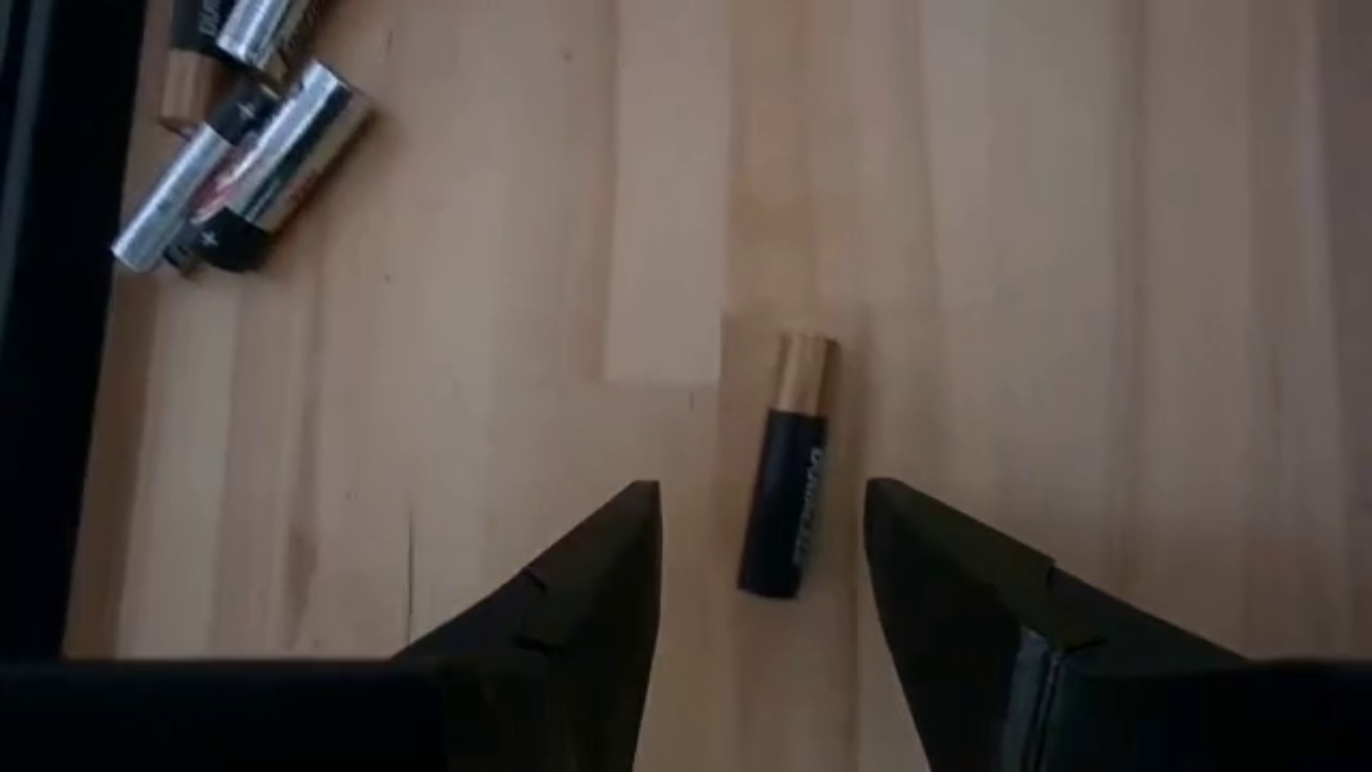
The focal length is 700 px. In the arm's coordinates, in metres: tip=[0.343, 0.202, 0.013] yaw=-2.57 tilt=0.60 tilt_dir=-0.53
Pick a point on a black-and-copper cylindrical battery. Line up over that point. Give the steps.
Black-and-copper cylindrical battery: pixel (798, 427)
Spot straight below the gripper: (758, 513)
Error right in the picture ≈ 0.007 m
Error up in the picture ≈ 0.013 m
Picture right, in the arm's axes = (cos(yaw), sin(yaw)) = (cos(-2.57), sin(-2.57)) = (-0.841, -0.541)
Picture up, in the arm's axes = (-sin(yaw), cos(yaw)) = (0.541, -0.841)
Move = error right × picture right + error up × picture up = 0.007 × (-0.841, -0.541) + 0.013 × (0.541, -0.841) = (0.001, -0.015) m
Target = tip + move = (0.343, 0.202) + (0.001, -0.015) = (0.344, 0.187) m
Distance to move = √(0.001² + (-0.015)²) = 0.015 m
Lined up before the move (within 0.02 m)? 0.015 < 0.02, so yes
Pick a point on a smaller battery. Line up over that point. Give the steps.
Smaller battery: pixel (279, 41)
Spot straight below the gripper: (758, 513)
Error right in the picture ≈ -0.104 m
Error up in the picture ≈ 0.103 m
Picture right, in the arm's axes = (cos(yaw), sin(yaw)) = (cos(-2.57), sin(-2.57)) = (-0.841, -0.541)
Picture up, in the arm's axes = (-sin(yaw), cos(yaw)) = (0.541, -0.841)
Move = error right × picture right + error up × picture up = -0.104 × (-0.841, -0.541) + 0.103 × (0.541, -0.841) = (0.143, -0.030) m
Target = tip + move = (0.343, 0.202) + (0.143, -0.030) = (0.486, 0.172) m
Distance to move = √(0.143² + (-0.030)²) = 0.146 m
Lined up before the move (within 0.02 m)? 0.146 ≥ 0.02, so no
